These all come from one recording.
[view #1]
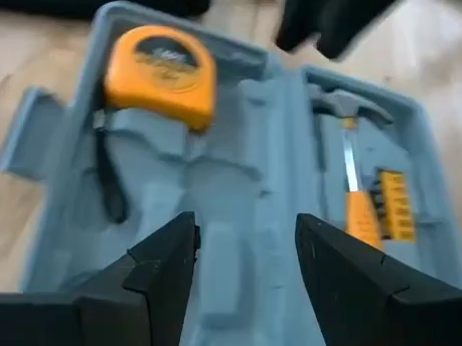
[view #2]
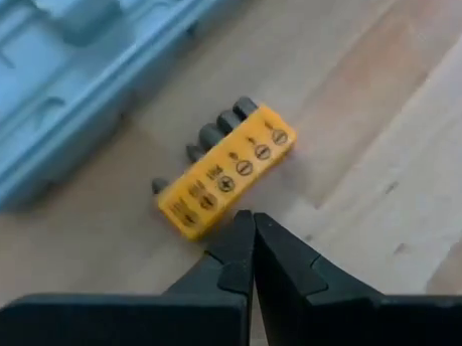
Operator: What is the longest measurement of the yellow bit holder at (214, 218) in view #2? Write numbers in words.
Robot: Five centimetres.
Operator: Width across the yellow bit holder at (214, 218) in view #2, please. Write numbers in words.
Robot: Two centimetres.
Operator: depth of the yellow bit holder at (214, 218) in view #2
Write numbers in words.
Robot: Ten centimetres.
